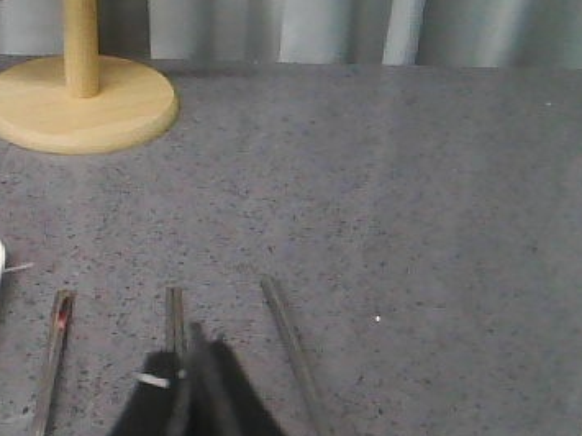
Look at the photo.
Prompt: Could you estimate how far the spoon seen at (313, 395) is from the fingertips of the gripper? Answer in m.
Response: about 0.271m

